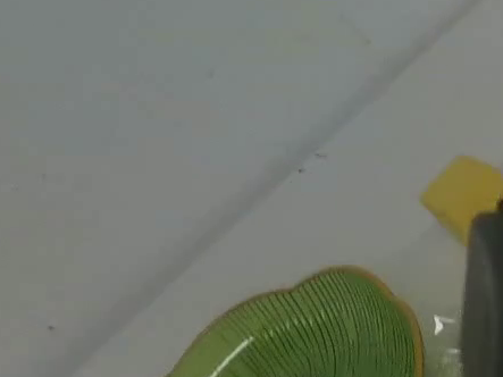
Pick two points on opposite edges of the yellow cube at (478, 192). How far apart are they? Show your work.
Real size ~ 4.2 cm
Edges: (442, 227), (501, 171)
Apparent size = sqrt((501 - 442)**2 + (227 - 171)**2) = 81 px
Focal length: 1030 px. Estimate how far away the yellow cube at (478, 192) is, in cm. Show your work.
Depth = focal length * real size / apparent size = 1030 * 4.2 / 81 = 53.4 cm
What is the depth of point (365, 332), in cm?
52.0
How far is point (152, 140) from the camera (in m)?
0.81
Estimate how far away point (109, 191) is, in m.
0.82
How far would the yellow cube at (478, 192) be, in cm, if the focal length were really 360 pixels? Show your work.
Depth = focal length * real size / apparent size = 360 * 4.2 / 81 = 18.7 cm
